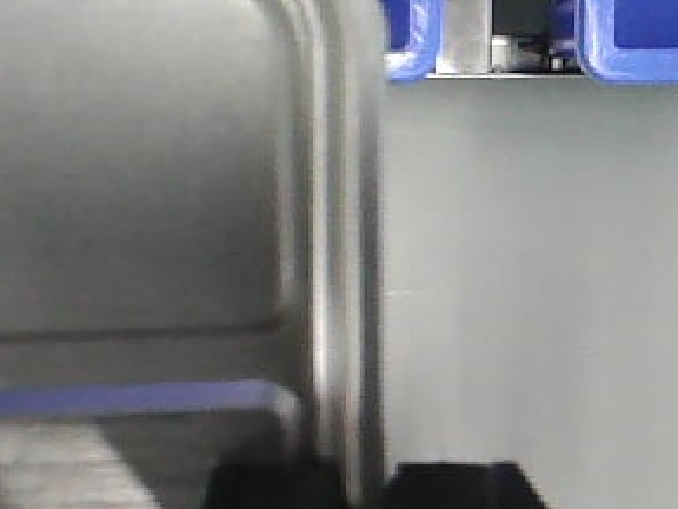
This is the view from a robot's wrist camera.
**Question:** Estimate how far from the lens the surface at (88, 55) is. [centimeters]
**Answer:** Somewhere near 12.2cm.

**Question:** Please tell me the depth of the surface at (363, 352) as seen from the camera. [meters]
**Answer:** That's 0.123m.

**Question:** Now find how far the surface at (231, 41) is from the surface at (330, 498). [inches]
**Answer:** Straight line: 1.9in.

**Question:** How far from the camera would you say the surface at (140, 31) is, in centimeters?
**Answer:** The camera is 12.1cm from the surface at (140, 31).

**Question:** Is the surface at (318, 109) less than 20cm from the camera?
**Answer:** Yes.

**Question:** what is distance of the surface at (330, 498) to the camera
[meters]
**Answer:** Depth: 0.109m.

